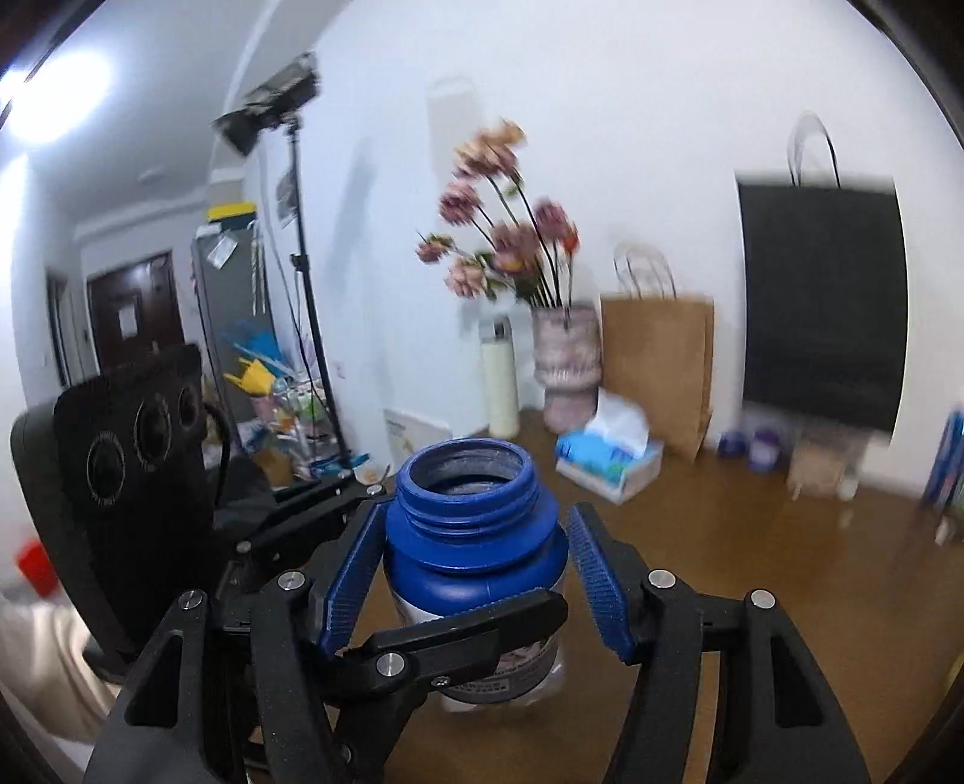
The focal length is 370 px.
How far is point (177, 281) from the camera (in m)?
2.819
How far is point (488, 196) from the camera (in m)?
0.731
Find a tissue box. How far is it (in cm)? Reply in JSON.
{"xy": [644, 469], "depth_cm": 49.0}
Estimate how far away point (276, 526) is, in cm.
13.7
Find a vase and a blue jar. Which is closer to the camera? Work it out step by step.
Vase: pixel (564, 333), depth ≈ 63.7 cm
Blue jar: pixel (473, 532), depth ≈ 9.9 cm
Comparison: 9.9 < 63.7
Closer: blue jar
